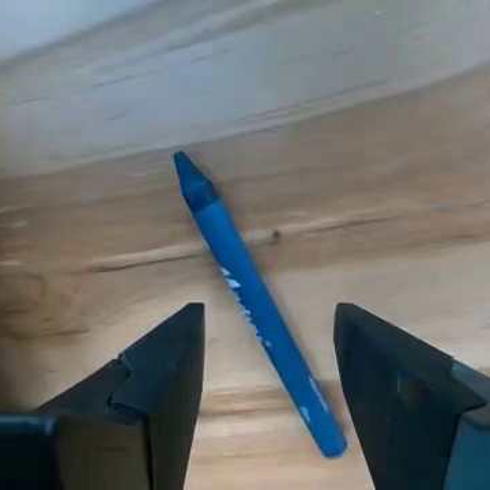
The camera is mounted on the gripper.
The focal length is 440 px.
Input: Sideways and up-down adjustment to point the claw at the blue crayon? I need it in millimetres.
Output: Left 6mm, up 5mm
